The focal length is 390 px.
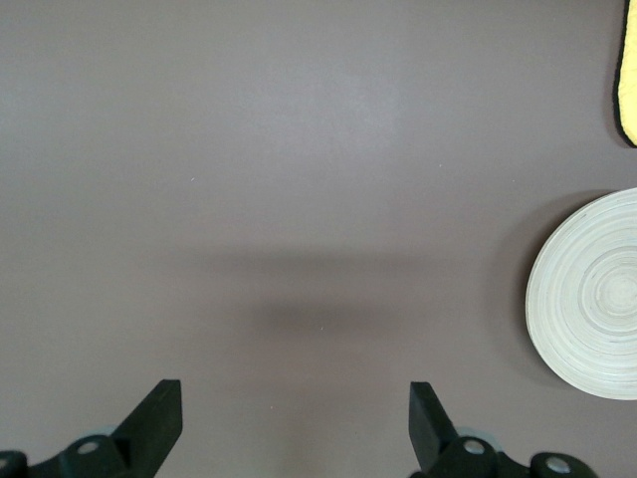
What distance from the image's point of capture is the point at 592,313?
0.539m

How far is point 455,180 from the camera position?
0.519 metres

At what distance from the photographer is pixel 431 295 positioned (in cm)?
55.0

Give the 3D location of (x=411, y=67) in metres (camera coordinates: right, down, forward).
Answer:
(0.116, -0.226, 0.494)

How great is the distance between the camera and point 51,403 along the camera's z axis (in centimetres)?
59.8

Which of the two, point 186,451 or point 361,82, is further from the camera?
point 186,451

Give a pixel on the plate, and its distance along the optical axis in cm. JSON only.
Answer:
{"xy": [587, 294], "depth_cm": 53.4}

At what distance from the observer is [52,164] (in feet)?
1.731

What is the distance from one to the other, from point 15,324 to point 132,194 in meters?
0.276

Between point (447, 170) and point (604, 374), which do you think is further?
point (604, 374)

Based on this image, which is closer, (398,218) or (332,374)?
(398,218)

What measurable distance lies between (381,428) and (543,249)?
35.4cm

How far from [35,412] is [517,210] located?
78.7 cm

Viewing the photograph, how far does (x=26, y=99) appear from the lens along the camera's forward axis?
51.2 centimetres

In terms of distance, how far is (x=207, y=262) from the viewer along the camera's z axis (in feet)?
1.801

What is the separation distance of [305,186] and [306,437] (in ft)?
1.271

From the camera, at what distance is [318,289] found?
55.1 centimetres

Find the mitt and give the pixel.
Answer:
(629, 70)

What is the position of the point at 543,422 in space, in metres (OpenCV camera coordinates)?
(0.342, 0.276, 0.587)
